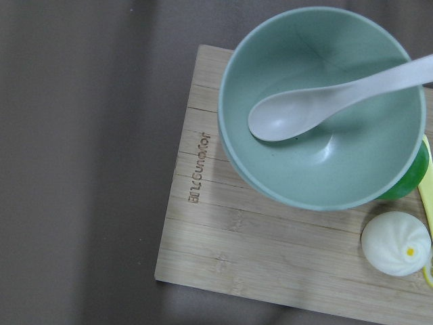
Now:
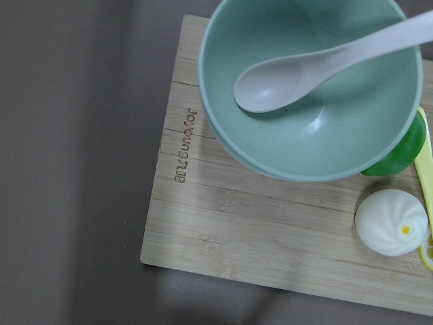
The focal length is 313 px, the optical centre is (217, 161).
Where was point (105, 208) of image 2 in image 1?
[121, 226]
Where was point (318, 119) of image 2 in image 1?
[328, 147]
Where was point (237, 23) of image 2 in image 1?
[253, 60]
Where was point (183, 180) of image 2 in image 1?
[196, 200]
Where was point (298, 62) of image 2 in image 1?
[308, 95]
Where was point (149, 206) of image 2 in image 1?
[164, 225]
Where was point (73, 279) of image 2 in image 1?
[89, 294]
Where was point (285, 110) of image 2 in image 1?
[296, 138]
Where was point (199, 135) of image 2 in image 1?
[213, 158]
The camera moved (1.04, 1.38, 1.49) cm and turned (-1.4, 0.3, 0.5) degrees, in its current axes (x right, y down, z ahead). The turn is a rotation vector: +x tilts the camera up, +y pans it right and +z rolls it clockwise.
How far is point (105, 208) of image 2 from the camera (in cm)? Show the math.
Same point in image 1: (121, 226)
Lens distortion: small
Without the rotation = (121, 226) rotated by (1.4, -0.3, -0.5) degrees = (120, 219)
Parallax in x = 120 - 105 = 15 px
Pixels from centre = 120 - 217 = -97 px
Depth = (focal length × move right - pixels from centre × move ahead) / parallax = (313 × 1.04 - (-97) × 1.49) / 15 = (325.52 - (-144.53)) / 15 = 470.05 / 15 = 31.3 cm
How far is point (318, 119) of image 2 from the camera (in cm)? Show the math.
Same point in image 1: (328, 147)
Lens distortion: small
Without the rotation = (328, 147) rotated by (1.4, -0.3, -0.5) degrees = (326, 138)
Parallax in y = 138 - 119 = 19 px
Pixels from centre = 138 - 161 = -23 px
Depth = (focal length × move down - pixels from centre × move ahead) / parallax = (313 × 1.38 - (-23) × 1.49) / 19 = (431.94 - (-34.27)) / 19 = 466.21 / 19 = 24.5 cm
